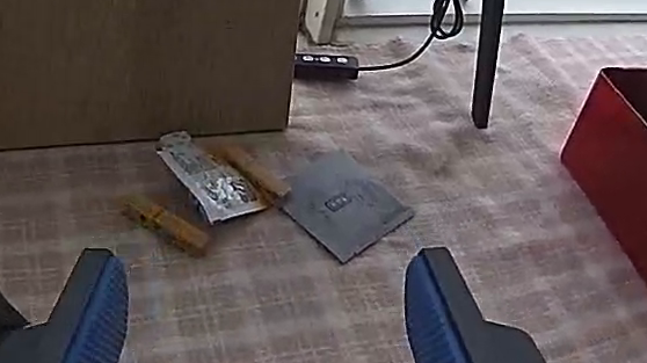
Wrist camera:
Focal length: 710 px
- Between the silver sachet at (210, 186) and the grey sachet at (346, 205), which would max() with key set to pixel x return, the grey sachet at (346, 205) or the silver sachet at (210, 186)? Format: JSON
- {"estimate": "the grey sachet"}
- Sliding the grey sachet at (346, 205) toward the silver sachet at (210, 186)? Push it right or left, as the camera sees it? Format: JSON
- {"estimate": "left"}
